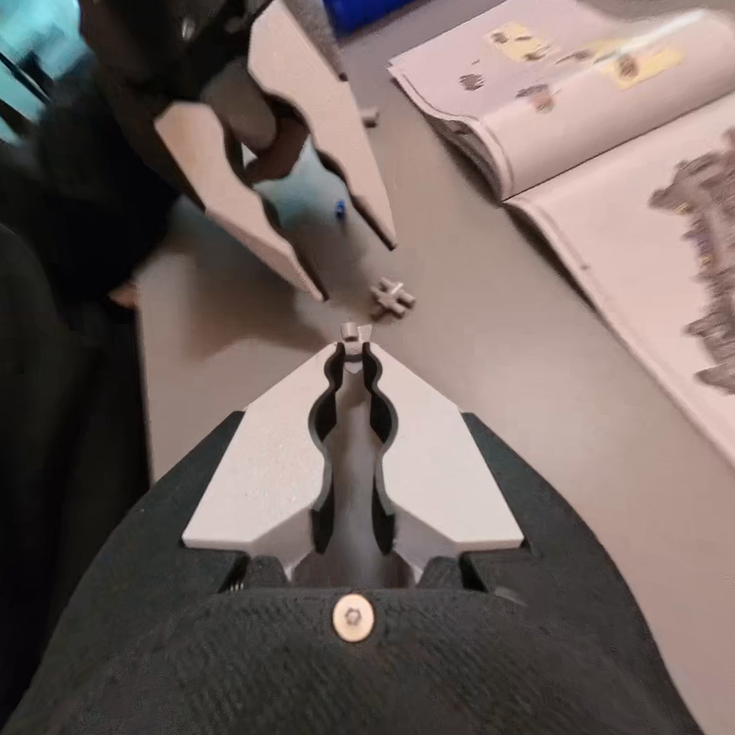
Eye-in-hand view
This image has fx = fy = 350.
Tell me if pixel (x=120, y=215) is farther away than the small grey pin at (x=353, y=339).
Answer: Yes.
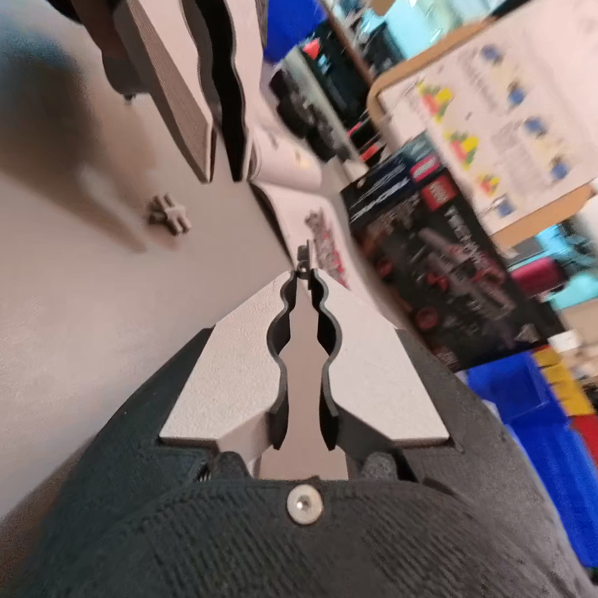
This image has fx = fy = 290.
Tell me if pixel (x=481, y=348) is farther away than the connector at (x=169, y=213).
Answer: Yes.
